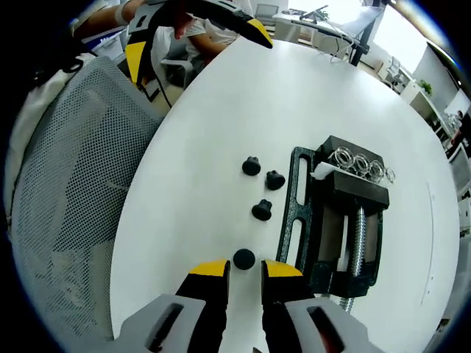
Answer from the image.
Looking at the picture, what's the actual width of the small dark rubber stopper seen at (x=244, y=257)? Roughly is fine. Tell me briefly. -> 2 cm wide.
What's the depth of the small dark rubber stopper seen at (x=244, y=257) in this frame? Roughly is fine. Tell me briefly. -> About 13 cm from the camera.
